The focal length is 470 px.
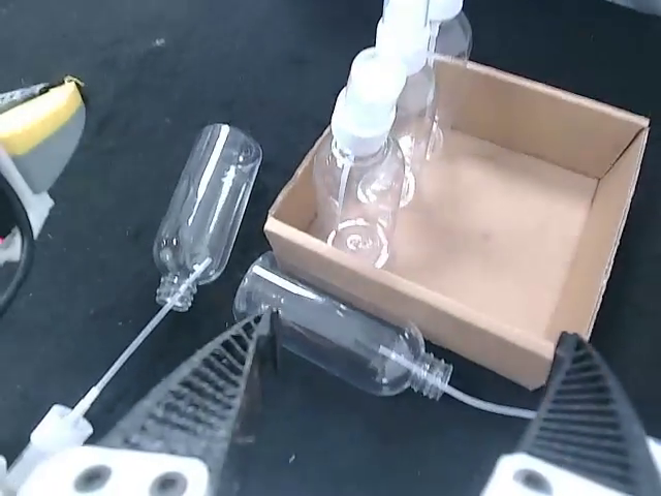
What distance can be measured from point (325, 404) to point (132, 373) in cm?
11.0

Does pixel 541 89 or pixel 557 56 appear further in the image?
pixel 557 56

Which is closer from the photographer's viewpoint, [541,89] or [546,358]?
[546,358]

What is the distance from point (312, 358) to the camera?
25.7 centimetres

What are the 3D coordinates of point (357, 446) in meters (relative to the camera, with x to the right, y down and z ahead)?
(0.017, 0.103, 0.237)

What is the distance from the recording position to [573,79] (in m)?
0.332

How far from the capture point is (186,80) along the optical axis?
0.363 meters

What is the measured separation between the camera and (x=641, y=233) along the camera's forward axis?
0.275 metres

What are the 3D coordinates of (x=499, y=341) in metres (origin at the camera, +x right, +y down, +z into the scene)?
(0.079, 0.044, 0.211)

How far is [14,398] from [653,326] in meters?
0.353

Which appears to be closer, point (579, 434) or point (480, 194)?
point (579, 434)

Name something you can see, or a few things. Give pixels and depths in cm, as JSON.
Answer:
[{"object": "bottle", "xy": [331, 335], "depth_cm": 24.5}]

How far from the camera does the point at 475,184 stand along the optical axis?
0.981ft

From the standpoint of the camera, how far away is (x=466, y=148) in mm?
311

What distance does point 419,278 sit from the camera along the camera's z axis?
0.273 meters

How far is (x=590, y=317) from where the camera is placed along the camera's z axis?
206 mm

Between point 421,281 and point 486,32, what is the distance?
0.214m

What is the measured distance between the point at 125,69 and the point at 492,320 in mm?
333
